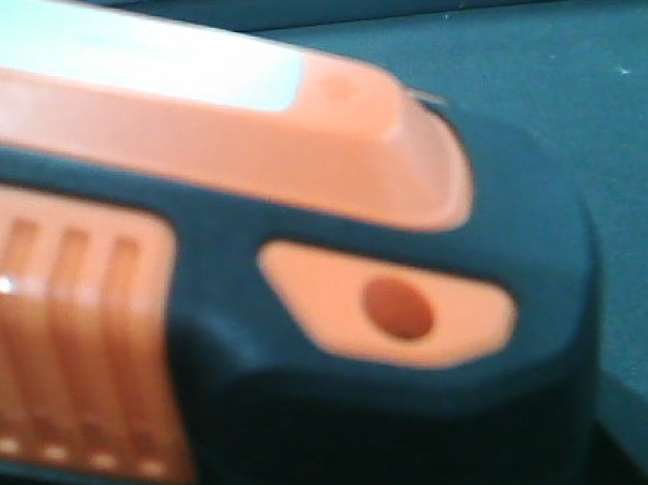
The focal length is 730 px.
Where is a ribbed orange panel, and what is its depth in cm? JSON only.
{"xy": [50, 343], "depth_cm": 6.2}
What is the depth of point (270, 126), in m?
0.073
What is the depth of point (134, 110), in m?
0.073
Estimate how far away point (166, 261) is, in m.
0.063
